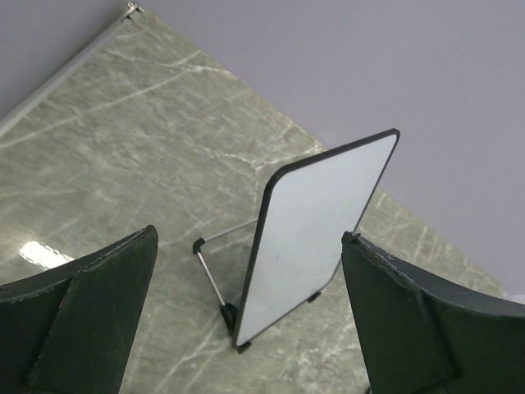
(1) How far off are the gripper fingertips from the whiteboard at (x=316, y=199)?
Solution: 8 in
